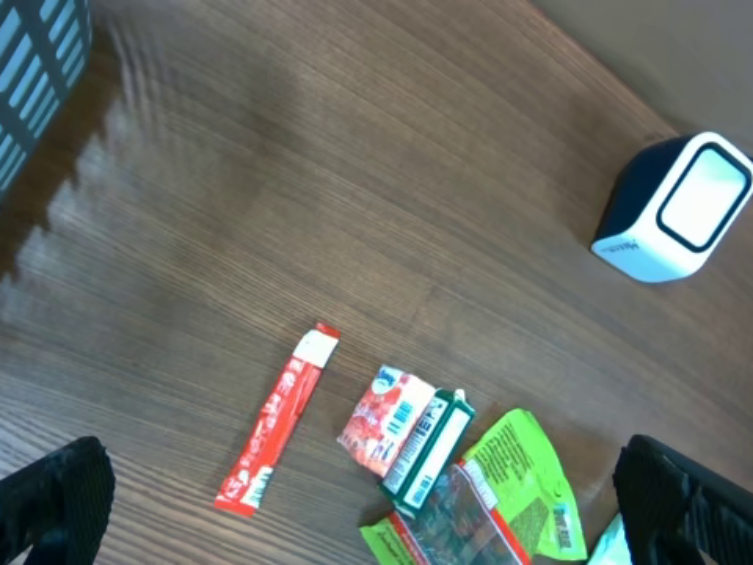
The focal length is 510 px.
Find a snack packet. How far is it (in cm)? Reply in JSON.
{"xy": [499, 510], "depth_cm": 43.3}
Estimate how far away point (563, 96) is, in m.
0.485
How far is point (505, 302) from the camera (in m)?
0.462
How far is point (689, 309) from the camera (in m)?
0.541
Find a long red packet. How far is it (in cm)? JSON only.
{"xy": [242, 492], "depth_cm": 37.3}
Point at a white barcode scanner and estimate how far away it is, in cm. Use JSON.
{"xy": [684, 187], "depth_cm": 43.5}
